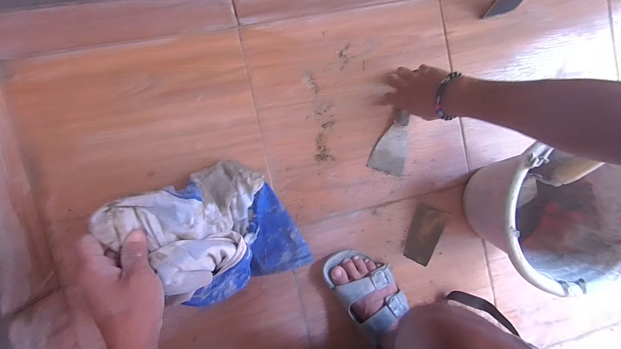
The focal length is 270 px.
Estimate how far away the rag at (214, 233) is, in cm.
39.2
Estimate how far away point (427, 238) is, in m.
0.509
